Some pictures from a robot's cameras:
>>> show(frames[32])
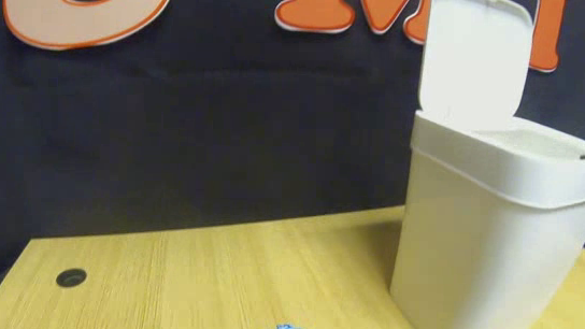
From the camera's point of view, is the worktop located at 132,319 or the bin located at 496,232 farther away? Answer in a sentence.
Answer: The worktop lies farther out.
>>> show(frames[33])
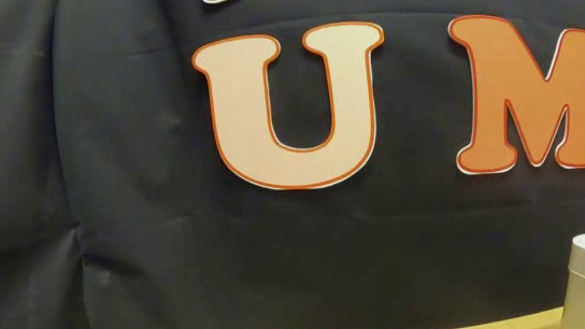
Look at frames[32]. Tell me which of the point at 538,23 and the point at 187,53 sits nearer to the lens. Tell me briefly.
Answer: Should be the point at 187,53.
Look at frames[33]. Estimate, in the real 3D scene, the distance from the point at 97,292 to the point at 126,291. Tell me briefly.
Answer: Close to 59 millimetres.
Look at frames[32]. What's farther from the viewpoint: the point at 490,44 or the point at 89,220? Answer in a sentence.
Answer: The point at 89,220 is deeper.
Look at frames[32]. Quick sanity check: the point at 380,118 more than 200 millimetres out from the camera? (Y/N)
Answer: Y.
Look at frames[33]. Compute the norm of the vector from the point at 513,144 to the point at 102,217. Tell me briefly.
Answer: Roughly 730 millimetres in a straight line.
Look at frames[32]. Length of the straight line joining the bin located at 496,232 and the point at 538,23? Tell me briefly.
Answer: Best guess: 603 millimetres.
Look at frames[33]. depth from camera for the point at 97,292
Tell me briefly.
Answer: 506 millimetres.
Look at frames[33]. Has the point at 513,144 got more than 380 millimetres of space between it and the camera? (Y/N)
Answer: Y.
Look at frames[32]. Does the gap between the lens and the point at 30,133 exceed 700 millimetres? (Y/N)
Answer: N.
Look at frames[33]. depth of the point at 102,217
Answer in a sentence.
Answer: The point at 102,217 sits about 528 millimetres away.
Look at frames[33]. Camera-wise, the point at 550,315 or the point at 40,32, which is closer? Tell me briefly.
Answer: Going with the point at 40,32.
